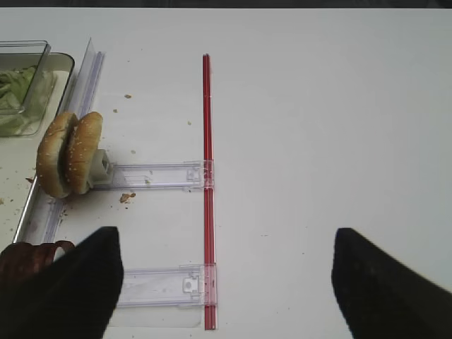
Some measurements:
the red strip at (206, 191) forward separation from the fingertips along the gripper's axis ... 10 inches
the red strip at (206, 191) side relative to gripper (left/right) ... left
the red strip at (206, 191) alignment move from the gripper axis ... left: 1 inch, then down: 4 inches
